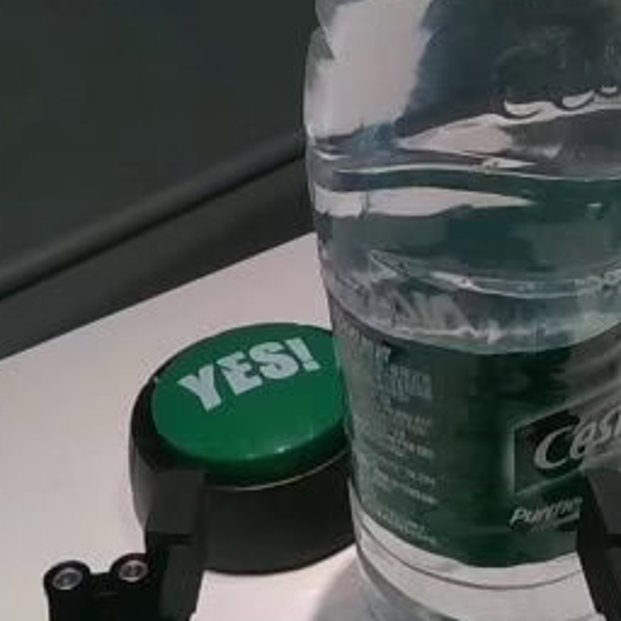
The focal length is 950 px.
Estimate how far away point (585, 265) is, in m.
0.148
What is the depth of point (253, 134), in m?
0.797
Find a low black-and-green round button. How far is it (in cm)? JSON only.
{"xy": [246, 430], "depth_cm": 26.9}
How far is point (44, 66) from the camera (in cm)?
67.1
